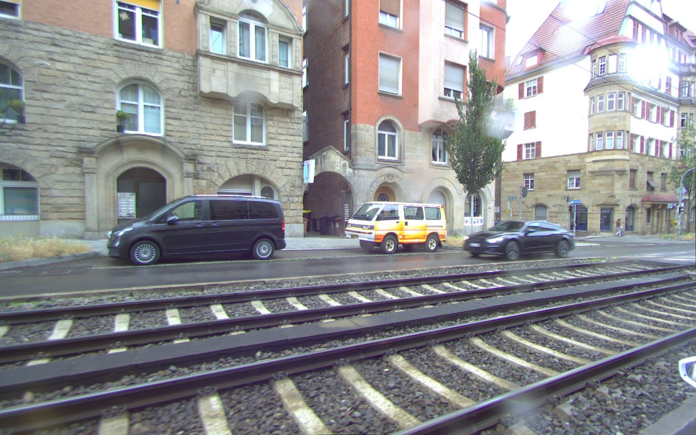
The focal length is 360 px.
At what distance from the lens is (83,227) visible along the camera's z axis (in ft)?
41.1

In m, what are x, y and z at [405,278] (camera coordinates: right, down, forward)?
(1.25, 1.28, 8.17)

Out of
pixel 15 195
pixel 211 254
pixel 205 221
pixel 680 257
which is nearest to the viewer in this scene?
pixel 205 221

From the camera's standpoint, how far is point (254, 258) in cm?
1095

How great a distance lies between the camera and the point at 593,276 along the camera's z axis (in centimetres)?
955

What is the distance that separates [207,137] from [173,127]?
4.25ft

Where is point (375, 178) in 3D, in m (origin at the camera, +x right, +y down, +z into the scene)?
(1.32, -2.14, 18.90)

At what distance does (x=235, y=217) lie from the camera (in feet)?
34.6

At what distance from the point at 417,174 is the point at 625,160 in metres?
25.6

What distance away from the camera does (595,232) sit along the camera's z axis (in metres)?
33.3

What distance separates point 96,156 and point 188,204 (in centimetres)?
554

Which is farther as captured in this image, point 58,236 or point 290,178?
point 290,178

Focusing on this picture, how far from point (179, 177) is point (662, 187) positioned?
46327 millimetres

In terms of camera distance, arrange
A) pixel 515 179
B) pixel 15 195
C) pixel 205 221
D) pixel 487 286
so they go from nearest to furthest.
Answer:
pixel 487 286 < pixel 205 221 < pixel 15 195 < pixel 515 179

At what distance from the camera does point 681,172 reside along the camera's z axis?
31.9 meters

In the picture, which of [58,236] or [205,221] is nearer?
[205,221]

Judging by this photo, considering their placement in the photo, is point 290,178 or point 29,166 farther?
point 290,178

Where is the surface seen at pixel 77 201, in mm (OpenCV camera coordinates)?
(-9533, -633, 12468)

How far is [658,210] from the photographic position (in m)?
37.6

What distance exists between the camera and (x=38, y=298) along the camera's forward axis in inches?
471

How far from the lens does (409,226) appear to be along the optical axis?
46.5ft

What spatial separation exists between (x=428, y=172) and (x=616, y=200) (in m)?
23.1

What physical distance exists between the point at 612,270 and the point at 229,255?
37.0 ft
